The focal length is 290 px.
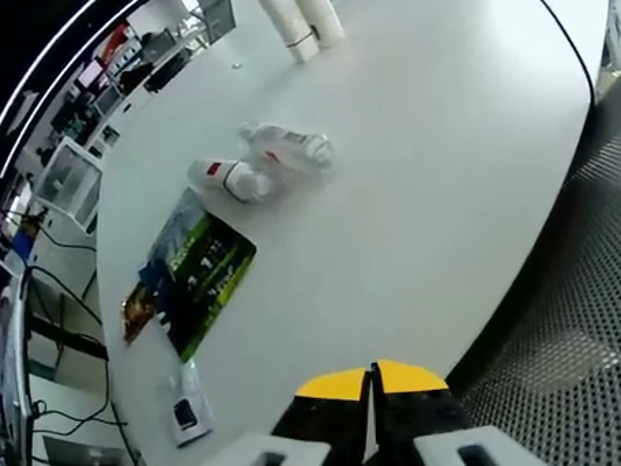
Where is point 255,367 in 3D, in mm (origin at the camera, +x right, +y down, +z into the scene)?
(-40, 88, 174)

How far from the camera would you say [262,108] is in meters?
0.343

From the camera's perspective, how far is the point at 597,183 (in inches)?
4.54

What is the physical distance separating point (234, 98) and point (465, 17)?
0.369m

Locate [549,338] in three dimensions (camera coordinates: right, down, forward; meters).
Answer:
(0.118, 0.056, 0.101)

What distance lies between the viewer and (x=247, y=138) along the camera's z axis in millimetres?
266

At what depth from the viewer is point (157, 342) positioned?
232 millimetres

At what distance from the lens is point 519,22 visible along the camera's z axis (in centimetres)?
22.9

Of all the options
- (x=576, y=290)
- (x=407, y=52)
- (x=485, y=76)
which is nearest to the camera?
(x=576, y=290)

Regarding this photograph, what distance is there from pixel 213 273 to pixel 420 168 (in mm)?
182

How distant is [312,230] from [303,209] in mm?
23

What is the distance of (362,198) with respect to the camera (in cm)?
19.8

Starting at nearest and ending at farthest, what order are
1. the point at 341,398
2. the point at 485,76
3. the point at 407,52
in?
the point at 341,398 < the point at 485,76 < the point at 407,52

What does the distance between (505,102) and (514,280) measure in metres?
0.155

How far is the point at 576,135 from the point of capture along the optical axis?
136mm

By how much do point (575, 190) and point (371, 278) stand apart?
0.150 m

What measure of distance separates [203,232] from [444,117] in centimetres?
23.5

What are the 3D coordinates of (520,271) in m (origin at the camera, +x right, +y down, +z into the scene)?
(0.113, 0.022, 0.125)

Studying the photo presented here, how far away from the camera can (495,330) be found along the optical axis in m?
0.120

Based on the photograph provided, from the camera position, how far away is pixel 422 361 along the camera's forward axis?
130 millimetres

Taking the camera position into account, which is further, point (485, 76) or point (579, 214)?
point (485, 76)

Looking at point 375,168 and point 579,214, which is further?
point 375,168
